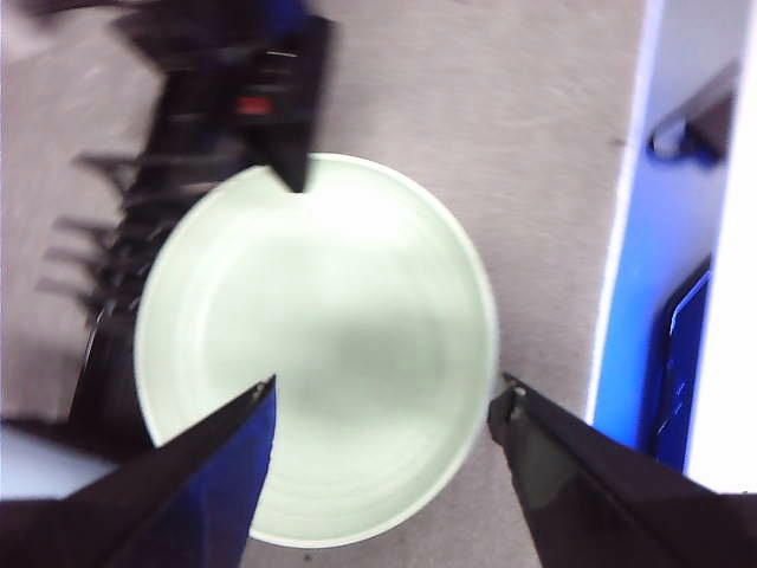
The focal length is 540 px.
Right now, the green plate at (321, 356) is 7.3 in from the gripper tips.
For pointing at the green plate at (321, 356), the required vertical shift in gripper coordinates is down.
